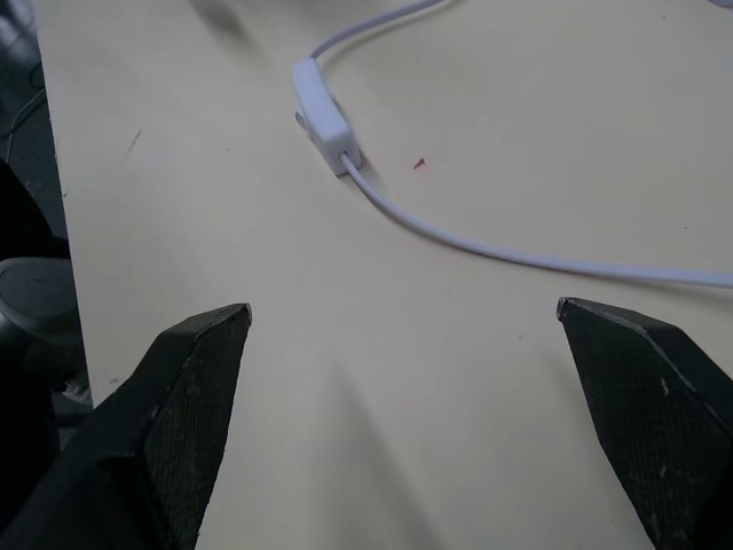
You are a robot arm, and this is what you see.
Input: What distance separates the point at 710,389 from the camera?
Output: Approximately 6.3 cm.
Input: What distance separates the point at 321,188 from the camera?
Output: Approximately 20.4 cm.
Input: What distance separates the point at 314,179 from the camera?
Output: Approximately 20.7 cm.
